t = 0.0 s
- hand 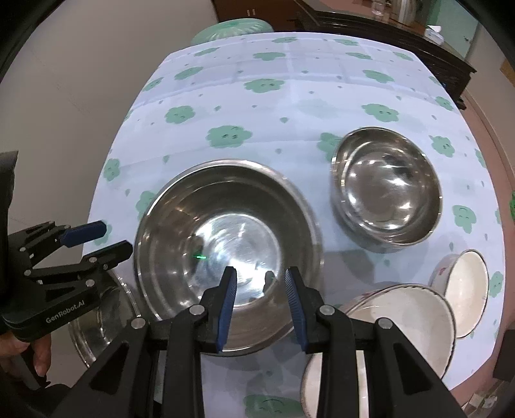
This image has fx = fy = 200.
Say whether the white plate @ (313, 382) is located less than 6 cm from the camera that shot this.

No.

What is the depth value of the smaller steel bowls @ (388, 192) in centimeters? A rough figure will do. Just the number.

18

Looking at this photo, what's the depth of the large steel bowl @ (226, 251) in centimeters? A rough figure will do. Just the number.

22

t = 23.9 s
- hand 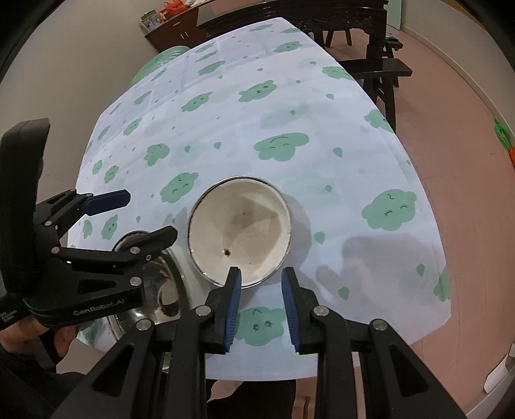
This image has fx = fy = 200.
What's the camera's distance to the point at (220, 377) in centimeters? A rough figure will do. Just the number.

18

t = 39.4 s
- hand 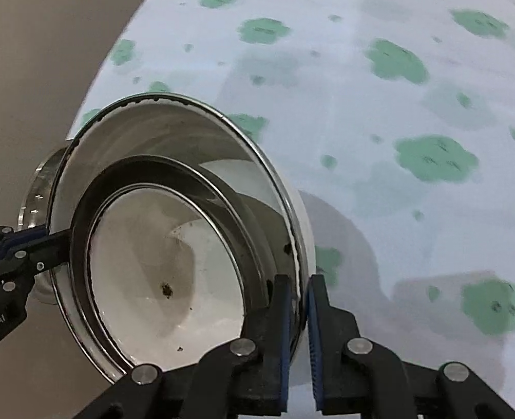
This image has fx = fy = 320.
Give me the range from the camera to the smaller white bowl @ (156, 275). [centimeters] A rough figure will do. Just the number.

18

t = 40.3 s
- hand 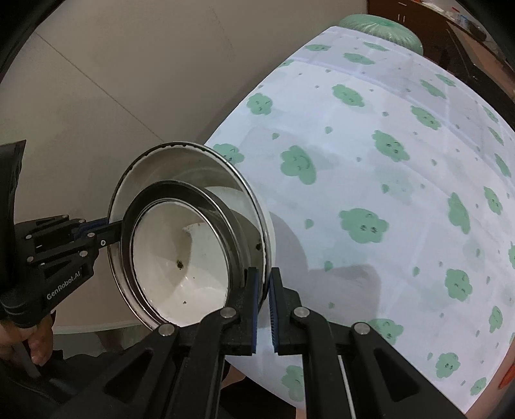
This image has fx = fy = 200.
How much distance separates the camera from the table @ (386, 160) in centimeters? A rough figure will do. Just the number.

24

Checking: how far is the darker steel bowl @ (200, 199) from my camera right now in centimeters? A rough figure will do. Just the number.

13

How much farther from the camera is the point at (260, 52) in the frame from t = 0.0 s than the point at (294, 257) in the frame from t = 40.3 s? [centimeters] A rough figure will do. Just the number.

8

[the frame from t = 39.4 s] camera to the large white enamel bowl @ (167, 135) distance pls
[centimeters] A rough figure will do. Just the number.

16

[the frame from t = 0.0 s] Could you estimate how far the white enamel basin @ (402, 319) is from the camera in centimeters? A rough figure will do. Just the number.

16

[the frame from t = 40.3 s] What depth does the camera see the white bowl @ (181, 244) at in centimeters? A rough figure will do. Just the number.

17

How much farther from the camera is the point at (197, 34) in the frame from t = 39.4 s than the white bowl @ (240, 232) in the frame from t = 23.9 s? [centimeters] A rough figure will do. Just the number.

14

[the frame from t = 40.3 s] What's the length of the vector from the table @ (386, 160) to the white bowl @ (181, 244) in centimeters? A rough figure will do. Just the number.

29

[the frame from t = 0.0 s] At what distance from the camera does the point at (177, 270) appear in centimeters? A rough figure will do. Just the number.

21

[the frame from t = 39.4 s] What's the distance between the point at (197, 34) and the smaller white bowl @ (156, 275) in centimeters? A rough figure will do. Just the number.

32

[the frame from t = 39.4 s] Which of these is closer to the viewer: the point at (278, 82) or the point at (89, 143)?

point at (89, 143)

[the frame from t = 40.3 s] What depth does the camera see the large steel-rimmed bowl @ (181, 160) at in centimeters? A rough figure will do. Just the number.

14

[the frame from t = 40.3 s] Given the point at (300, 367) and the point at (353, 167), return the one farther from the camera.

point at (353, 167)

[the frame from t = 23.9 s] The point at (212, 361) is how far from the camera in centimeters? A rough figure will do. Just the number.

19

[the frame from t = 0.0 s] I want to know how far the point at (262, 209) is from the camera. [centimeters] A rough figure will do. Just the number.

20

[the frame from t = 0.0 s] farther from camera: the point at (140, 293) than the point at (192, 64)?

No.

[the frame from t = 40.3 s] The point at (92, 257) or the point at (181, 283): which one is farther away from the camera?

point at (181, 283)

